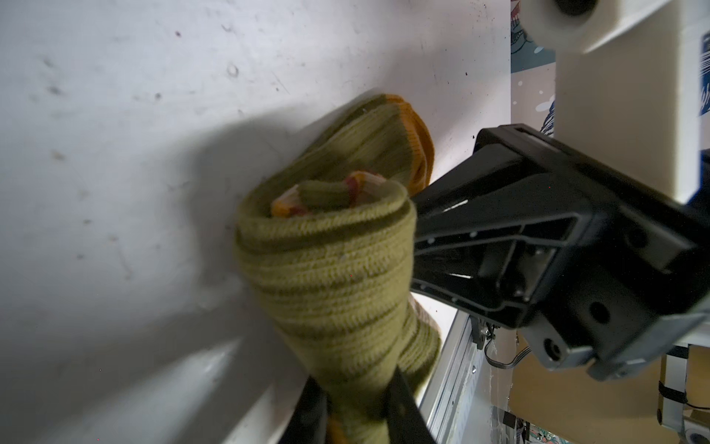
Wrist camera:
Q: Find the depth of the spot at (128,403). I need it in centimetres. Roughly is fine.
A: The camera is 6 cm from the spot at (128,403).
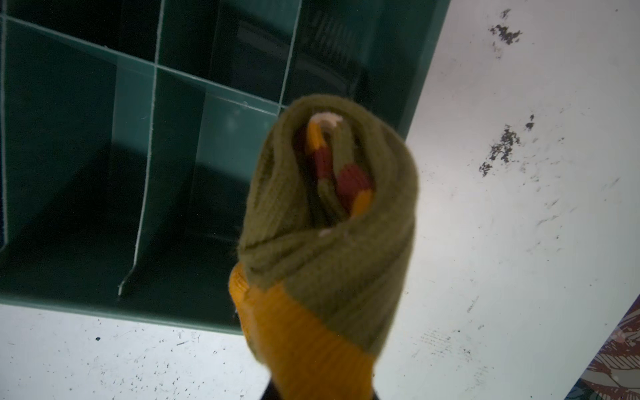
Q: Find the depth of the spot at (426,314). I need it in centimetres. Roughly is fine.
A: The camera is 25 cm from the spot at (426,314).
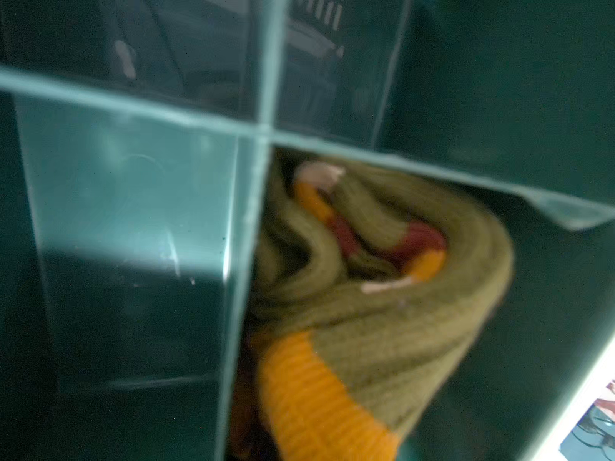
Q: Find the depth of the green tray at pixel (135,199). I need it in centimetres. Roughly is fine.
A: The camera is 9 cm from the green tray at pixel (135,199).
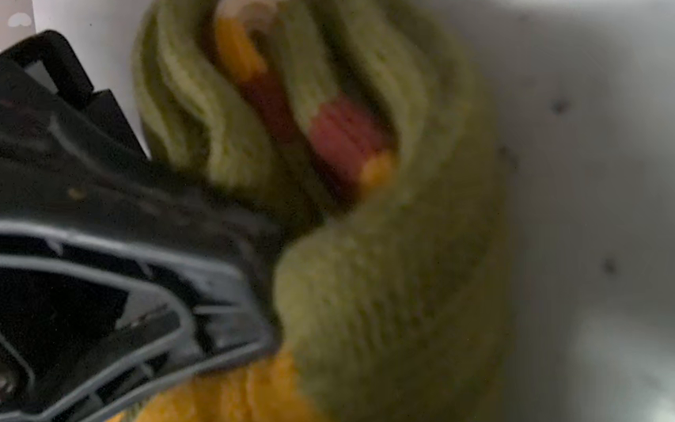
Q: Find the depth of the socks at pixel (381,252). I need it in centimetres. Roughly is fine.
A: The camera is 6 cm from the socks at pixel (381,252).
